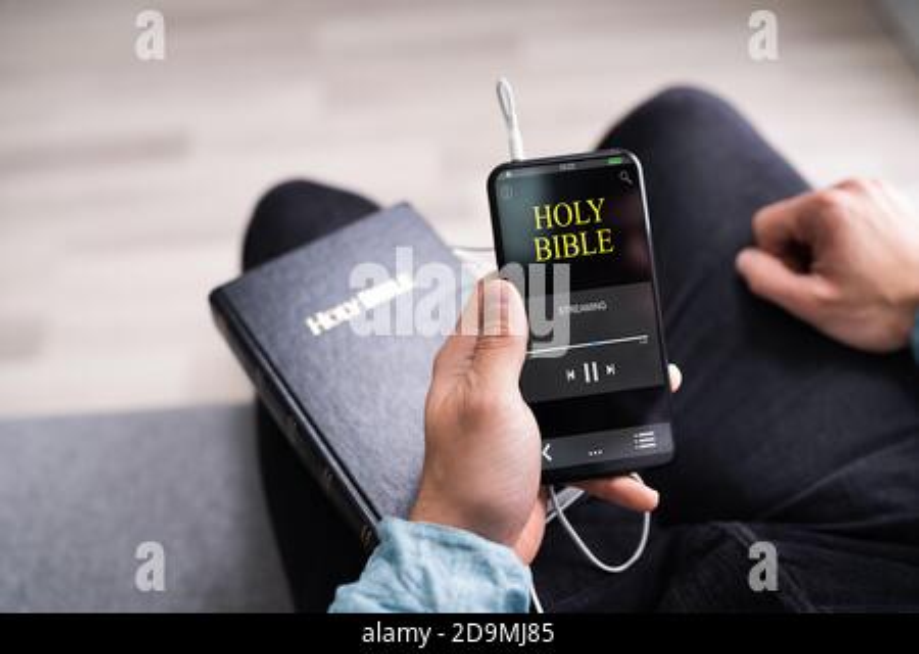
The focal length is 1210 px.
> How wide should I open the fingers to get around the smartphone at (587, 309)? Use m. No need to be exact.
0.06
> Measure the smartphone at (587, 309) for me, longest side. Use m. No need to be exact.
0.15
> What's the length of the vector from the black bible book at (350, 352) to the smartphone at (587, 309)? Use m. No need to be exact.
0.12
